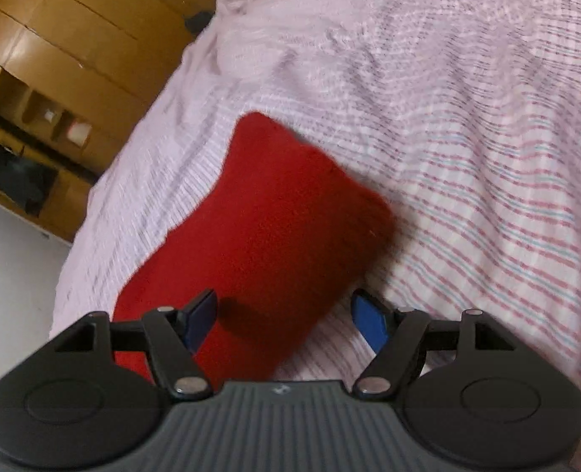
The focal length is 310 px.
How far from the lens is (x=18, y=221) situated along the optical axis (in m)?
2.389

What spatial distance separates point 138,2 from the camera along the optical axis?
1789 millimetres

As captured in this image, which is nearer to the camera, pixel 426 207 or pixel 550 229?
pixel 550 229

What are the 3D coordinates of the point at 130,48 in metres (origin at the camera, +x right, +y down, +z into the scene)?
(-1.288, -1.506, 1.952)

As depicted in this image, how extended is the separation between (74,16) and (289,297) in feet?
9.467

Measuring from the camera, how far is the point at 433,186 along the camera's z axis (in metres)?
0.135

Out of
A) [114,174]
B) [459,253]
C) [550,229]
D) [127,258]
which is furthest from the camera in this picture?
[114,174]

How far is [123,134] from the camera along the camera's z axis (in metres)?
2.264

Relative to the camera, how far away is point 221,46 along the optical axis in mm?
678

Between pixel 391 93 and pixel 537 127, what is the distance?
12.3cm

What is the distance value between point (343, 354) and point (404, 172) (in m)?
0.098

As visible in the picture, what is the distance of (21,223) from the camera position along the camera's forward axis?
2402 mm

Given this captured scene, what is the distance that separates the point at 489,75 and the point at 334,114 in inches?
4.87

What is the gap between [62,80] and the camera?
1800mm

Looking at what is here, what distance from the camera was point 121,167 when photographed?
100.9 centimetres

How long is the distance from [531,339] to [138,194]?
672 millimetres

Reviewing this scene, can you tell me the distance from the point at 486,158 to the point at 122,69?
2.710 meters

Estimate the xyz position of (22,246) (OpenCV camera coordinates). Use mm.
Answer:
(-2623, 144, 2223)

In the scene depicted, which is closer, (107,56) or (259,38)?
(259,38)

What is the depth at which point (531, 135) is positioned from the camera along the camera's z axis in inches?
4.06

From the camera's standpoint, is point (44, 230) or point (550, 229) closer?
point (550, 229)

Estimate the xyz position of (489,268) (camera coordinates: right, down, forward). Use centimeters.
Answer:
(7.6, 1.3, 10.1)

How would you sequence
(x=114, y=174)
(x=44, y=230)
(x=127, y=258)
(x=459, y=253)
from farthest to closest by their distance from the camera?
(x=44, y=230) → (x=114, y=174) → (x=127, y=258) → (x=459, y=253)
